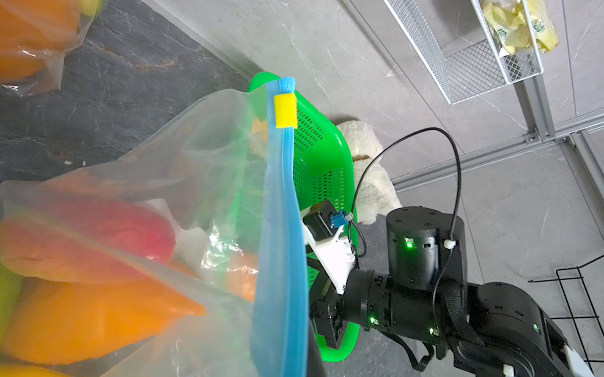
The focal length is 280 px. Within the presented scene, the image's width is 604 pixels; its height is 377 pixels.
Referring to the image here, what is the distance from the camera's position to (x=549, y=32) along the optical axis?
0.377m

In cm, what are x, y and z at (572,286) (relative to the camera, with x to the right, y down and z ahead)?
(61.0, 20.7, 67.5)

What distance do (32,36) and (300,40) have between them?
39.6cm

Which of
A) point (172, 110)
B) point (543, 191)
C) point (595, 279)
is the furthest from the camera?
point (543, 191)

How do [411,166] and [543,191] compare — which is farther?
[411,166]

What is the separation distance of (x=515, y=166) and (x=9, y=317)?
1024mm

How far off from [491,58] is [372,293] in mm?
424

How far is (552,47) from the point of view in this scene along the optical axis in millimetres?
398

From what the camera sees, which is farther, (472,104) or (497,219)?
(497,219)

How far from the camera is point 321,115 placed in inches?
20.97

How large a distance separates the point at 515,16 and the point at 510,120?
453 millimetres

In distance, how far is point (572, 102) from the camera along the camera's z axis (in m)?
0.676

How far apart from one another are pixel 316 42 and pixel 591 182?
0.721m

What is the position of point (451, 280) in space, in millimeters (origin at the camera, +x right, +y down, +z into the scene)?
(138, 79, 272)

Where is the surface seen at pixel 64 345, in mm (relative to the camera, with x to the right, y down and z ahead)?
(-190, 117, 225)

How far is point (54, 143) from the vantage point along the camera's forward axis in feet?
0.944

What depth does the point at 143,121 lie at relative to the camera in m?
0.365

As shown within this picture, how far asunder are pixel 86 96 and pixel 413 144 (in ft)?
2.500

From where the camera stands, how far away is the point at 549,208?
74.0 cm

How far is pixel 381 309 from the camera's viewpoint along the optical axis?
1.006ft

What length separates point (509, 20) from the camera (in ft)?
1.222

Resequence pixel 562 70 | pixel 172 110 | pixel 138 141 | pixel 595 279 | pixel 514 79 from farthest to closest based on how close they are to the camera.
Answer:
pixel 595 279
pixel 562 70
pixel 514 79
pixel 172 110
pixel 138 141
